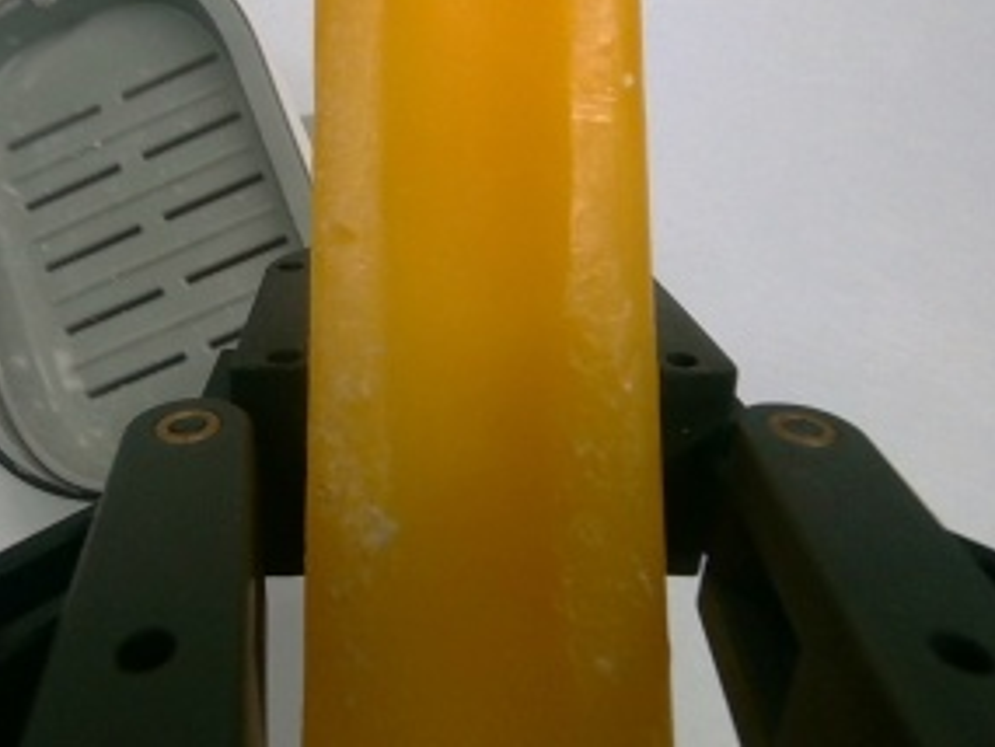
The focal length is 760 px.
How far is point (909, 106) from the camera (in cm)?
26.1
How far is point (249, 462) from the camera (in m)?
0.074
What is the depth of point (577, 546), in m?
0.071
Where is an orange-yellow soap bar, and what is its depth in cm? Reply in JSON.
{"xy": [476, 120], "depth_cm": 7.6}
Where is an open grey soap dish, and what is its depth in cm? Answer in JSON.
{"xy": [99, 207], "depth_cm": 17.8}
